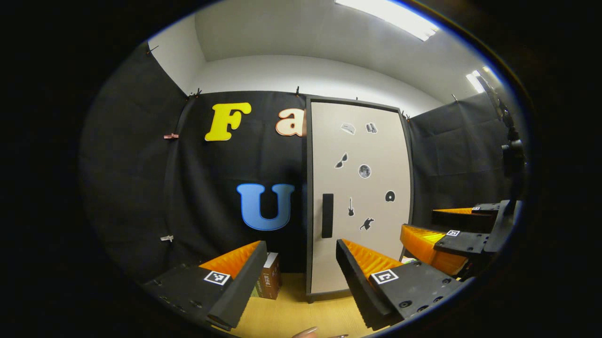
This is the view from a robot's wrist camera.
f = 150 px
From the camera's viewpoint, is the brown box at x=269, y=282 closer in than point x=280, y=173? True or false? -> True
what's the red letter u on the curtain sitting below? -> the letter u is actually blue, and it sits below the yellow f and the pale a.
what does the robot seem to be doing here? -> it looks like it's getting ready to open or close the pale door in front of it.
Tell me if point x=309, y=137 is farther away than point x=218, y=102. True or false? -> False
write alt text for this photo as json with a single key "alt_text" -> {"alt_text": "fisheye view from a robot gripper with orange fingers facing a pale door panel with stickers, with big colorful letters on a black curtain behind it"}
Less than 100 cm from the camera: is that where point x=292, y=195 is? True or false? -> True
